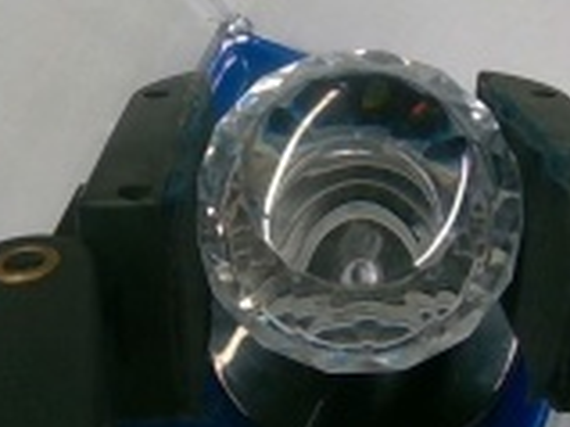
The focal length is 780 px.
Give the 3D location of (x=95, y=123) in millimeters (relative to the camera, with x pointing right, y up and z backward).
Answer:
(-42, 20, -171)

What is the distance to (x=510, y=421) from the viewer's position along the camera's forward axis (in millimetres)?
128

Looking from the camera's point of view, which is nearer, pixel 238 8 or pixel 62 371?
pixel 62 371

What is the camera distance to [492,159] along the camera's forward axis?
3.63 inches

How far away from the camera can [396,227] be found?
0.309 feet

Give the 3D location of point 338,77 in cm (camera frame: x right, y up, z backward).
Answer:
(0.7, 1.7, -9.6)

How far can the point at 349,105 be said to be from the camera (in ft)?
0.317

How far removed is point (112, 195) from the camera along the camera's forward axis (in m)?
0.081

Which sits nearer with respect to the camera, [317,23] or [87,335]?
[87,335]

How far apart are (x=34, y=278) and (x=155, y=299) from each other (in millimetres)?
13

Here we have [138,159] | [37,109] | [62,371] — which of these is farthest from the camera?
[37,109]

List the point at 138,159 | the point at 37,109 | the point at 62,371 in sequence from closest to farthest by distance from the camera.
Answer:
the point at 62,371, the point at 138,159, the point at 37,109

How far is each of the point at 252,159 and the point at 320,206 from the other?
1.0 centimetres

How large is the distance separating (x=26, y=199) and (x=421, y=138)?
102 millimetres

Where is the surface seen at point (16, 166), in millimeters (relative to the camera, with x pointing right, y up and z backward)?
(-58, 10, -170)

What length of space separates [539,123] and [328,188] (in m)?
0.027

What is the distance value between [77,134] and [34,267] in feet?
0.319

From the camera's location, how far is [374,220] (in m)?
0.095

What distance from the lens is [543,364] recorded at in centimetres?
9.1

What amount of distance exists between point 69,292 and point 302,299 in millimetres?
27

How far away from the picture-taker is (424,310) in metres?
0.087

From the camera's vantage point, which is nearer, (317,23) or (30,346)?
(30,346)

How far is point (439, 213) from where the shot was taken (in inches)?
3.64
